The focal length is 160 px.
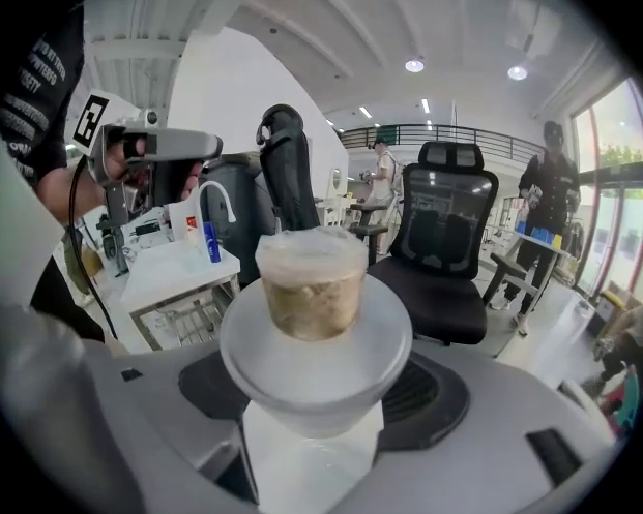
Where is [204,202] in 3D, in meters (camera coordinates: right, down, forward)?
(-0.955, -0.452, 1.061)

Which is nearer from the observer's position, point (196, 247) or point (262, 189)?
point (196, 247)

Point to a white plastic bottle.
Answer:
(313, 289)

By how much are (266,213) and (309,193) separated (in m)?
0.562

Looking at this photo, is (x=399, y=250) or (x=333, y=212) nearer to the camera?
(x=399, y=250)

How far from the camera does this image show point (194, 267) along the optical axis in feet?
1.854

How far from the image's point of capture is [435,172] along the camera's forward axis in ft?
2.244

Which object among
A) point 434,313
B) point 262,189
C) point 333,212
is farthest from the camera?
point 333,212

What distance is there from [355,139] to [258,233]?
6.159 m

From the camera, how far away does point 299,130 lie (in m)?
0.476

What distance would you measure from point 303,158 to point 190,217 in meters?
0.864

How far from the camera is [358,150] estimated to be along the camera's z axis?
16.532 ft

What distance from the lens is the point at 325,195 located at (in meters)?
3.509

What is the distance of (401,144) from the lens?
173.30 inches

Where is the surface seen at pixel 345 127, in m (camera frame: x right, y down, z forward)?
(0.945, -5.089, 5.083)

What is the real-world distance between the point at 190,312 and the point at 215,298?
0.816ft

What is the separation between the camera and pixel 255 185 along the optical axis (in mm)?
934

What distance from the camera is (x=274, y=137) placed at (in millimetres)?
552
